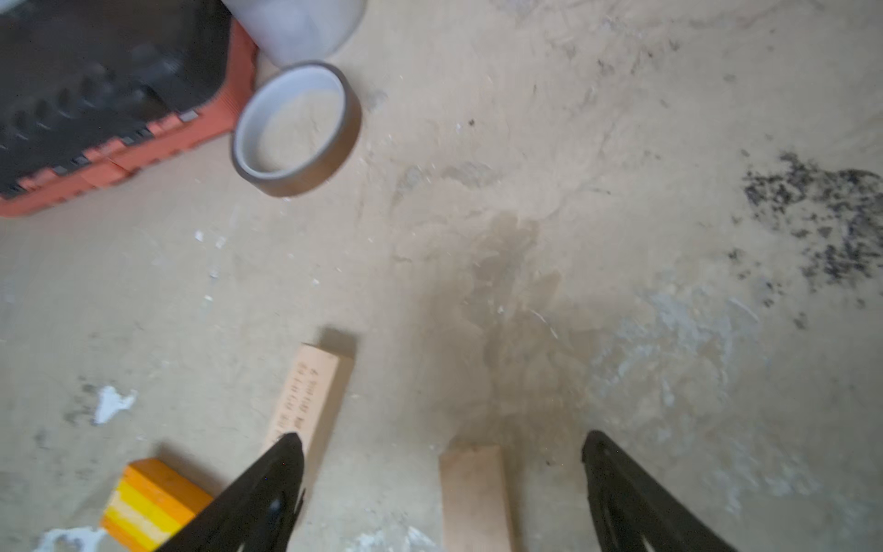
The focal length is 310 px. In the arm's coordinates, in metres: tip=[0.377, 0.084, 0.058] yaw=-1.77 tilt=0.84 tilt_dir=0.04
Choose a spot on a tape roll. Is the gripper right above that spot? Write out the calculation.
Tape roll: at (295, 129)
Where the gripper would land: (465, 432)
Gap right in the image ≈ -0.115 m
Gap up in the image ≈ 0.182 m
Image right, in the arm's axes = (cos(yaw), sin(yaw)) = (cos(-1.77), sin(-1.77)) = (-0.198, -0.980)
Image up, in the arm's axes = (-sin(yaw), cos(yaw)) = (0.980, -0.198)
Move = gap right × image right + gap up × image up = -0.115 × (-0.198, -0.980) + 0.182 × (0.980, -0.198) = (0.201, 0.077) m
Goal = tip + move = (0.377, 0.084) + (0.201, 0.077) = (0.578, 0.161) m
Distance to move = √(0.201² + 0.077²) = 0.215 m
Lined up (within 0.02 m)? 0.215 ≥ 0.02, so no
